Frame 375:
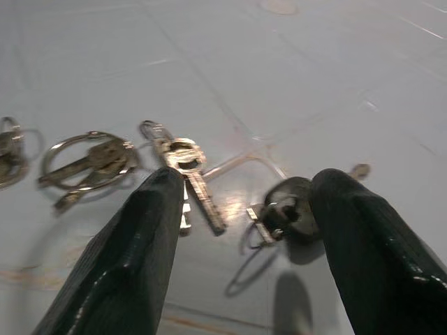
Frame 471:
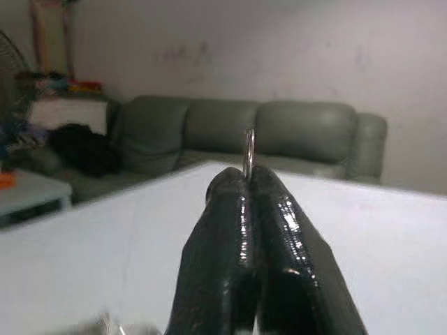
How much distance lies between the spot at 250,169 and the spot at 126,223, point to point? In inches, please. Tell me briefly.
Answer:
About 15.8 in, straight-line.
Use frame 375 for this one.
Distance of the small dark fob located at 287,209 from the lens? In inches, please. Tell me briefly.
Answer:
It's about 5.0 in away.
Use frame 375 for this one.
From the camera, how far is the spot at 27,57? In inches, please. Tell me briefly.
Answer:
I'd estimate 7.5 in.
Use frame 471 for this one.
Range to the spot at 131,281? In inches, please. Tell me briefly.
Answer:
12.2 in or so.
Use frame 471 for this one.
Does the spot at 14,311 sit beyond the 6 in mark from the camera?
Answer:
Yep
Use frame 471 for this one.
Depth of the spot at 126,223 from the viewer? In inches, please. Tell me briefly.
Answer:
Somewhere near 17.8 in.
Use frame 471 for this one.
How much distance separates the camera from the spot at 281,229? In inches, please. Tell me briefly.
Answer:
Roughly 2.5 in.
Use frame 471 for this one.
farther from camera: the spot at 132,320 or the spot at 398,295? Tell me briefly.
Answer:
The spot at 398,295, I'd say.
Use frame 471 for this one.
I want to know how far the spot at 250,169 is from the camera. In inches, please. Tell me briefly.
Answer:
3.9 in.
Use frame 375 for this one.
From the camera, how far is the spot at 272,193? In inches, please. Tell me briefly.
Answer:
The depth is 5.3 in.
